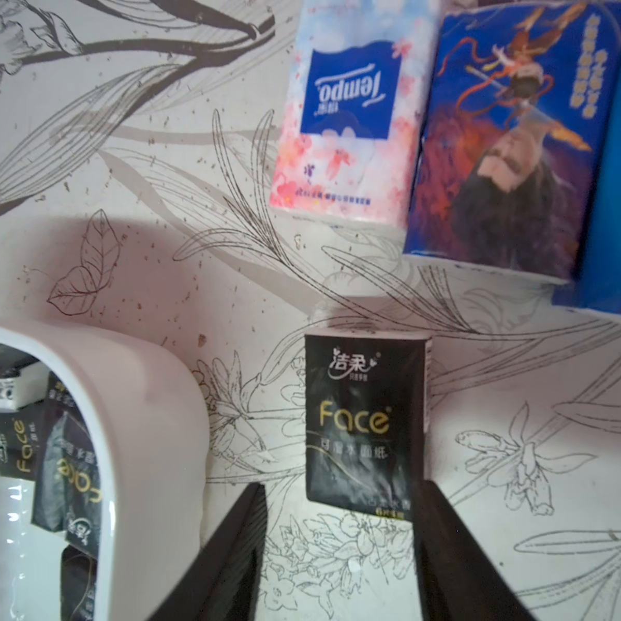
the black packet near (367,369) offset from fingertips	9mm right; 12mm up; 41mm forward.
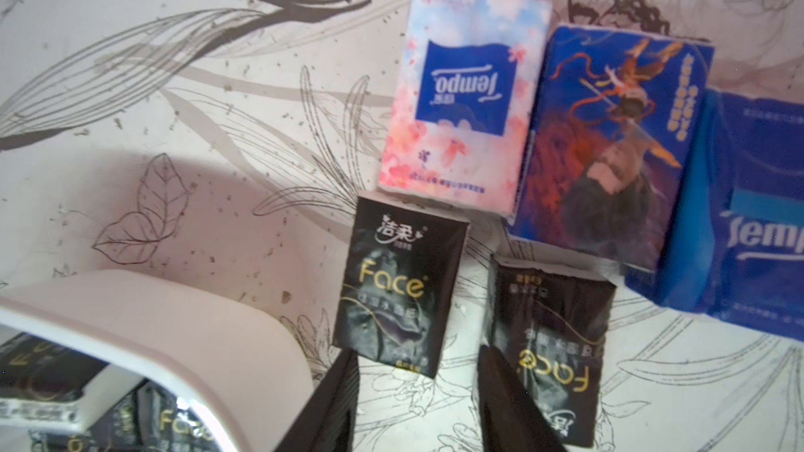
the black packet near (406,248) offset from fingertips	6mm left; 10mm up; 41mm forward.
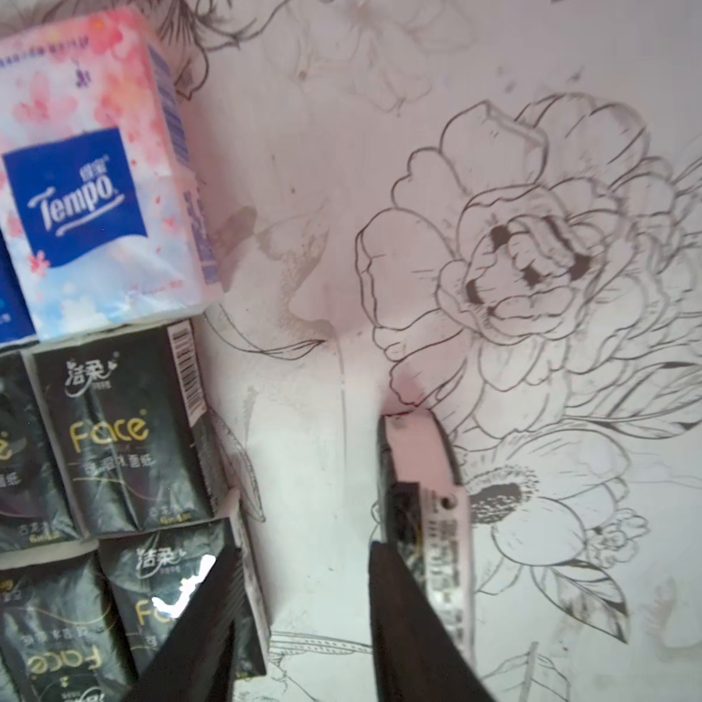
the endmost black packet near (50,608) offset from fingertips	91mm left; 51mm down; 21mm forward.
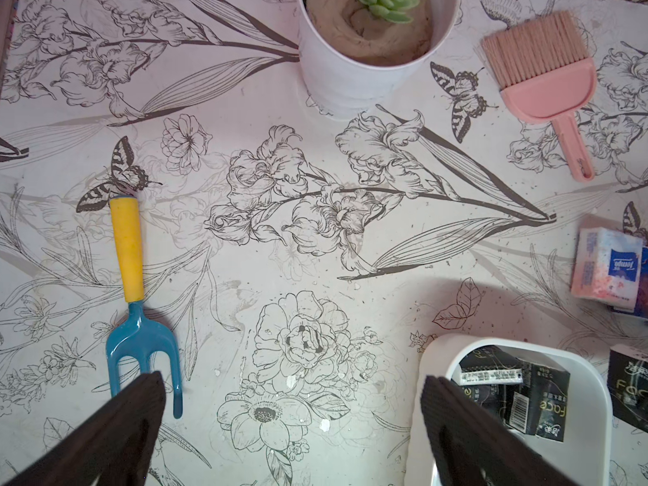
the white plant pot near (347,85) offset from fingertips	43mm right; 87mm up; 205mm forward.
